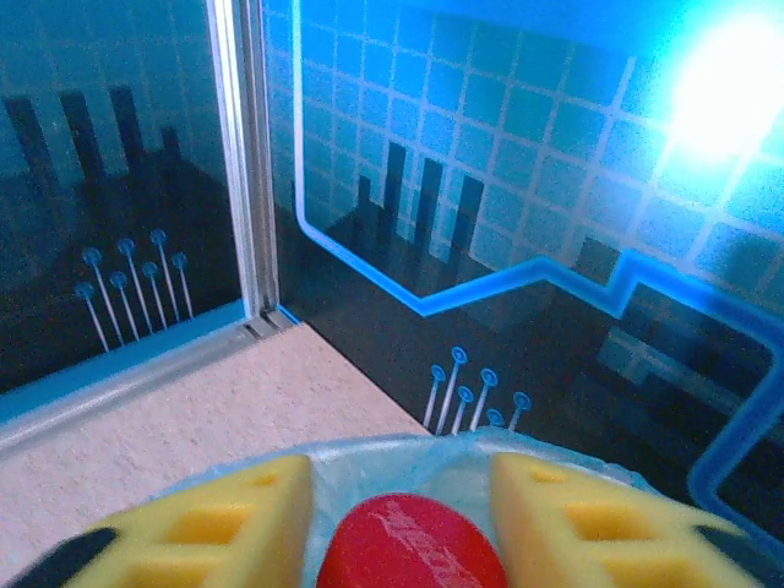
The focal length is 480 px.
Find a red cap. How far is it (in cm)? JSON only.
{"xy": [401, 539], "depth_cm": 7.7}
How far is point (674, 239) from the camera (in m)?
0.285
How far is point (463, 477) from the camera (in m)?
0.162
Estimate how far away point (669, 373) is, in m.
0.317
